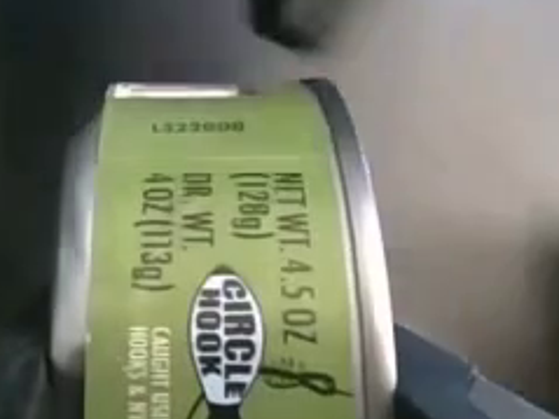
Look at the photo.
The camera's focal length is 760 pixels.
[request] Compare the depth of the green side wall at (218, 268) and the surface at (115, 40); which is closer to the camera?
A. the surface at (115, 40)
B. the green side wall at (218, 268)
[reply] B.
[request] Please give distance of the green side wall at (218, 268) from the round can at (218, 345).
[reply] 0.8 cm
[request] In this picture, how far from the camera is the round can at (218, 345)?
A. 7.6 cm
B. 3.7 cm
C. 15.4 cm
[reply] A.
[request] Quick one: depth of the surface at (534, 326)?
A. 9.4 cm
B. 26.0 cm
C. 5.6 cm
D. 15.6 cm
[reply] B.
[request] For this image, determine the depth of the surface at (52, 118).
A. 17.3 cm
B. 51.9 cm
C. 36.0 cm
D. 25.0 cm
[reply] A.
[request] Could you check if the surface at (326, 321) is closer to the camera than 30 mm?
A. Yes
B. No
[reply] B.
